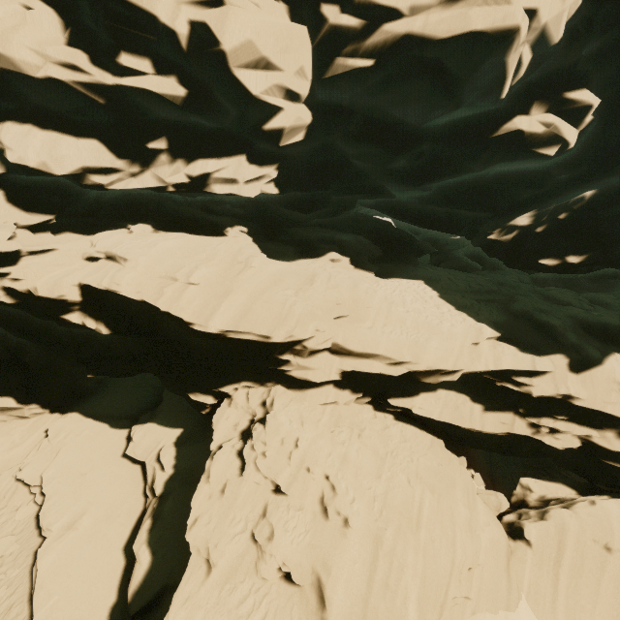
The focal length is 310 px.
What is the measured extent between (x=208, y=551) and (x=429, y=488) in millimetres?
7054

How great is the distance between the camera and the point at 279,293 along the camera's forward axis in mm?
11578

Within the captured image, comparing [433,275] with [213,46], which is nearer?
[213,46]

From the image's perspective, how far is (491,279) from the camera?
1792 centimetres

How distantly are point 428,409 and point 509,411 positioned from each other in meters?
3.17

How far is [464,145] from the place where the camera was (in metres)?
12.4

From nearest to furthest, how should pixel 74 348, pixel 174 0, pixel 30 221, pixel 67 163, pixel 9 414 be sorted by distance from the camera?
pixel 174 0
pixel 67 163
pixel 30 221
pixel 74 348
pixel 9 414

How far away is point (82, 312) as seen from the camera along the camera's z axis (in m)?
11.5

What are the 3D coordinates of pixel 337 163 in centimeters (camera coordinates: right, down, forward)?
(126, -671, 1416)

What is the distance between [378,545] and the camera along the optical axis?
26.4 ft

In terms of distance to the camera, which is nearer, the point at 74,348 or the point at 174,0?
the point at 174,0

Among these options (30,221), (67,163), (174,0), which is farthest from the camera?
(30,221)

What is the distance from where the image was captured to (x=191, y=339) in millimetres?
12164

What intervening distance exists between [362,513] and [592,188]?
14.5m

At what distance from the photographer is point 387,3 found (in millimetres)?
9250

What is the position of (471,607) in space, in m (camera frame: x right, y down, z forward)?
(4.83, 8.93, 9.29)

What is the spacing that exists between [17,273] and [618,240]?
66.3ft

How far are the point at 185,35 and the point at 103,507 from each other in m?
17.5

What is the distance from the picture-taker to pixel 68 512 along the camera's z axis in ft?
42.0

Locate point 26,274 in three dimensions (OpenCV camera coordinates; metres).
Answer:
(-9.30, -1.16, 10.17)

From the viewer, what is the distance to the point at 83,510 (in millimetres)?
13016

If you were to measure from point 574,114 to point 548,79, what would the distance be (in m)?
1.56

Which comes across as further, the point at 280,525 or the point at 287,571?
the point at 280,525
